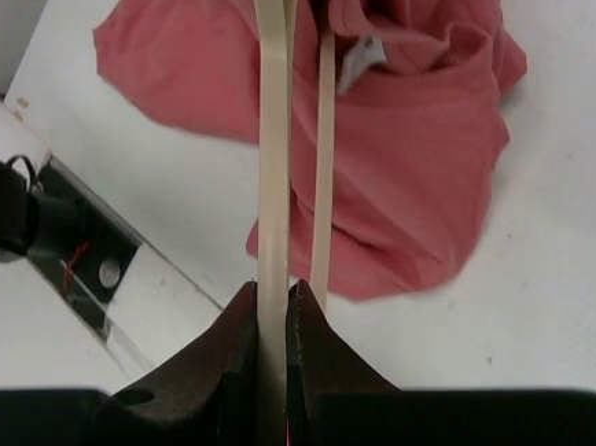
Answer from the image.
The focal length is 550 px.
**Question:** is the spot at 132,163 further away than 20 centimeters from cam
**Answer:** yep

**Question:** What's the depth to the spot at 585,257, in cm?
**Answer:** ~33.5 centimeters

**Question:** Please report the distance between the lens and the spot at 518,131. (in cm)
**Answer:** ~36.6 centimeters

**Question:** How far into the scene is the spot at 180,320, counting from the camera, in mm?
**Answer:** ~501 millimeters

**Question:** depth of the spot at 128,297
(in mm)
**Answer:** ~541 millimeters

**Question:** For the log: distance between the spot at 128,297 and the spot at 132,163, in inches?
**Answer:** ~5.4 inches

